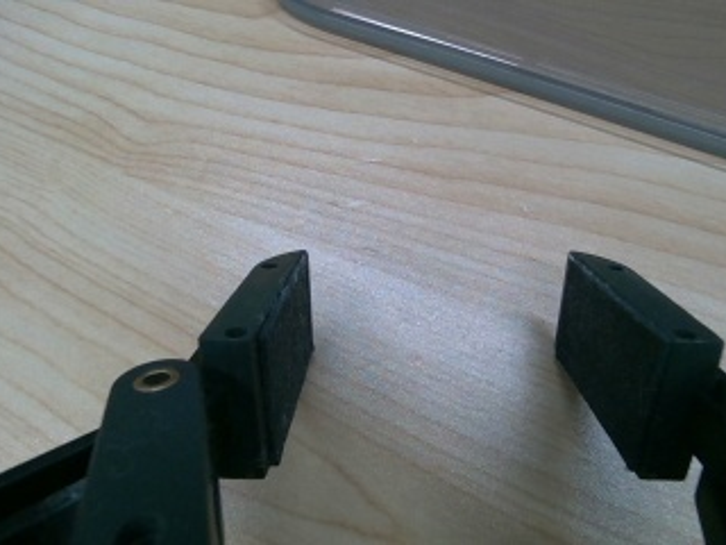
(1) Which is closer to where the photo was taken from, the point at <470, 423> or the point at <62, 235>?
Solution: the point at <470, 423>
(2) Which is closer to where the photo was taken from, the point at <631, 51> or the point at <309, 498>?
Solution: the point at <309, 498>
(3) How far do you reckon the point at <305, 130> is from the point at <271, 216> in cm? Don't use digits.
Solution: three centimetres
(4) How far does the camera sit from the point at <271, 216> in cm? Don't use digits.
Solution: thirteen centimetres
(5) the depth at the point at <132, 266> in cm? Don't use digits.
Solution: twelve centimetres
